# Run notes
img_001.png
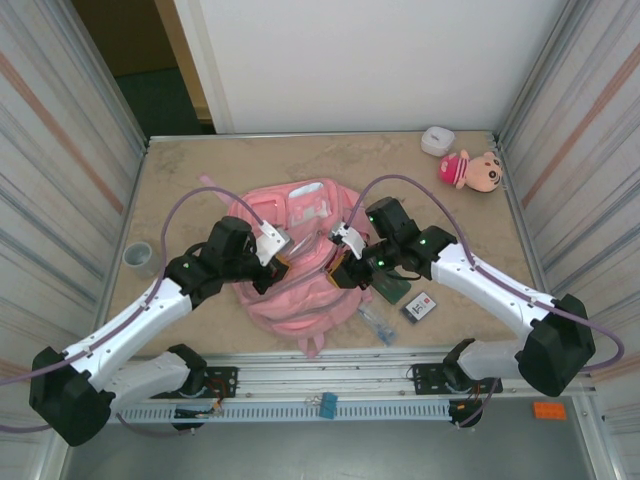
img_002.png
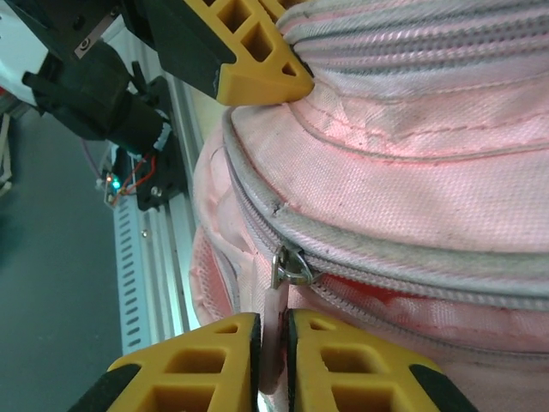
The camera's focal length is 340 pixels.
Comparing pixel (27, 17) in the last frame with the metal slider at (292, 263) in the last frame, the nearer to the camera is the metal slider at (292, 263) in the last frame.
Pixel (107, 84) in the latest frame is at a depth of 338mm.
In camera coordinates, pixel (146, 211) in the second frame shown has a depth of 411mm.
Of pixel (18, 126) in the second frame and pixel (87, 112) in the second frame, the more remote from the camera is pixel (18, 126) in the second frame.
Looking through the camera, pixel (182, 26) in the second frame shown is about 109mm away.
